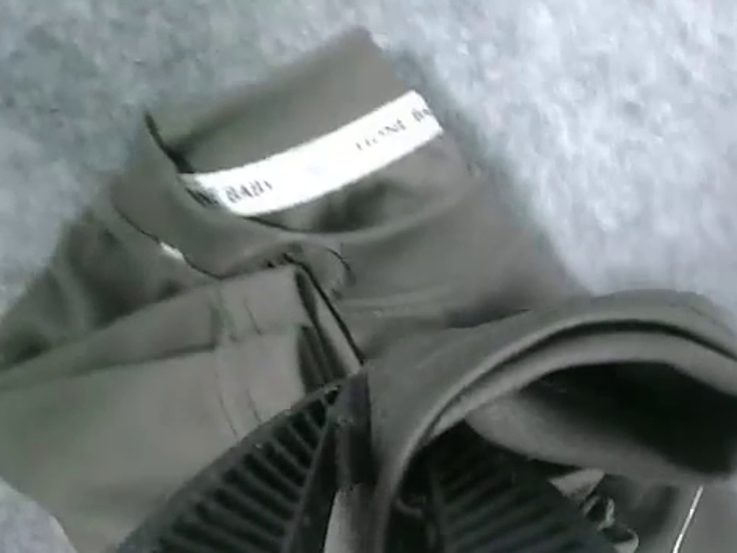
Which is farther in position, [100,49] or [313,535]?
[100,49]

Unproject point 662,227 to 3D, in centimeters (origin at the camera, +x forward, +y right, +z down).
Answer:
(17.1, 7.4, -1.2)

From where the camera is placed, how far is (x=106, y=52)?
0.553ft

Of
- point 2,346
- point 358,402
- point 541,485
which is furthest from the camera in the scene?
point 2,346

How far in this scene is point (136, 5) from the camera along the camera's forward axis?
0.167 metres

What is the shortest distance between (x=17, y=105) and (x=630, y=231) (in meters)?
0.148

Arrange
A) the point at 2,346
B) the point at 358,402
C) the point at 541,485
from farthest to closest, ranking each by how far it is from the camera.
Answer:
the point at 2,346 → the point at 358,402 → the point at 541,485

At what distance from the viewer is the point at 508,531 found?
0.091 m

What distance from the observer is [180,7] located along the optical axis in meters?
0.167

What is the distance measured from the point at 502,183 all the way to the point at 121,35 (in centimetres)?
9.5

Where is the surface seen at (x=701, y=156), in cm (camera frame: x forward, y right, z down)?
(16.9, 8.3, -3.0)

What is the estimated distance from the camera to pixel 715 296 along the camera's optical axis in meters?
0.173

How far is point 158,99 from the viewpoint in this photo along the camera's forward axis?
6.67 inches

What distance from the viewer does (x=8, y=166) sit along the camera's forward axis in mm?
173

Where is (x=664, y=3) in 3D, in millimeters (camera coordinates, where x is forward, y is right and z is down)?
(166, 71, -66)

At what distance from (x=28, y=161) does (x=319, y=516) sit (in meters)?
0.116

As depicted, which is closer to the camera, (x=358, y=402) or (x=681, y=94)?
(x=358, y=402)

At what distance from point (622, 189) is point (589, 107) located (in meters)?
0.022

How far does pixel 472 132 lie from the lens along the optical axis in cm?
16.9

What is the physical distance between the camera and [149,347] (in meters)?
0.155

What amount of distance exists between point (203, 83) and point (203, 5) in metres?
0.017

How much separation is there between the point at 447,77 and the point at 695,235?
0.073 metres
